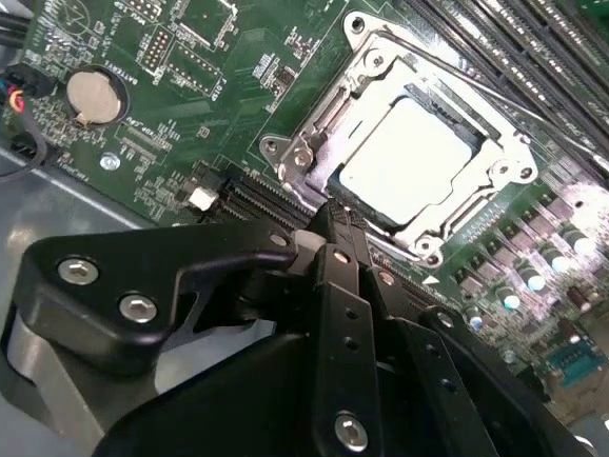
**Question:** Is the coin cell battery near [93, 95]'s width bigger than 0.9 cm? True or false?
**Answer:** True.

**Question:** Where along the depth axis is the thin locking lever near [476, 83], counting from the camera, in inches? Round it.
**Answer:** 6 in.

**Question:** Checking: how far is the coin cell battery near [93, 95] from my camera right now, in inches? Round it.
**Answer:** 6 in.

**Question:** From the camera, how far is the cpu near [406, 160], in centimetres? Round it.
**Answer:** 17 cm.

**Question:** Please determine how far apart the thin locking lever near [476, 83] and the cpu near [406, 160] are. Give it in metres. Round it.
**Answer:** 0.04 m.

